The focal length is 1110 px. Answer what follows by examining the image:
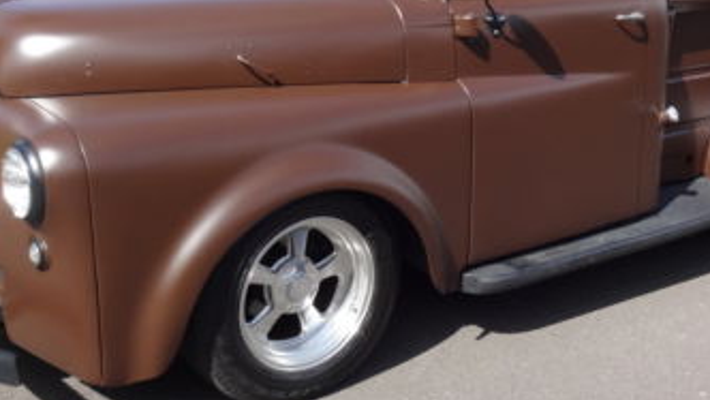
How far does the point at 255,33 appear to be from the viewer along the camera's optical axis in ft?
11.9

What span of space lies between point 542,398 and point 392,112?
1125mm

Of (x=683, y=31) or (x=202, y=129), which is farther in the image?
(x=683, y=31)

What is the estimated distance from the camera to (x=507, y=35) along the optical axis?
4060 mm

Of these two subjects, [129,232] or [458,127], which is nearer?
[129,232]

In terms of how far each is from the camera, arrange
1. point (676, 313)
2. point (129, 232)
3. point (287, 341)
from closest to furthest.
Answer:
1. point (129, 232)
2. point (287, 341)
3. point (676, 313)

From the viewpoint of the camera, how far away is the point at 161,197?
129 inches

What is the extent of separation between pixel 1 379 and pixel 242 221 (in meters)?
0.82

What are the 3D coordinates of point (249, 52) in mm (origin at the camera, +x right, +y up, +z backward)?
(-340, 476, -3586)

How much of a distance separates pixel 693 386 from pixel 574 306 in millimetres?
777

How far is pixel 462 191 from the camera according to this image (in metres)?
3.97

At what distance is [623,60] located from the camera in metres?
4.40

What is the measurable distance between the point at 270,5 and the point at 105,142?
83 centimetres

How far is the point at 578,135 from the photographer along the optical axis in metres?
4.30

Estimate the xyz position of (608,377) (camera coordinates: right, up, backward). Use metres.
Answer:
(0.92, -0.65, -4.03)

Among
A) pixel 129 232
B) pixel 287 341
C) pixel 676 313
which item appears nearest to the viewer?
pixel 129 232

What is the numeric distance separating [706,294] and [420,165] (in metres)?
1.75

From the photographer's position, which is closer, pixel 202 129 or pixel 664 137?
pixel 202 129

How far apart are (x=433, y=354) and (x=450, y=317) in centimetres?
36

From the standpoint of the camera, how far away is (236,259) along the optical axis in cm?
348

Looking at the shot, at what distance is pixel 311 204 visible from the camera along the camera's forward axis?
3574 mm

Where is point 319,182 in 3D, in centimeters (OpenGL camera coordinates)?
(-11, 5, -348)

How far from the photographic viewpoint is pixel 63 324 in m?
3.31
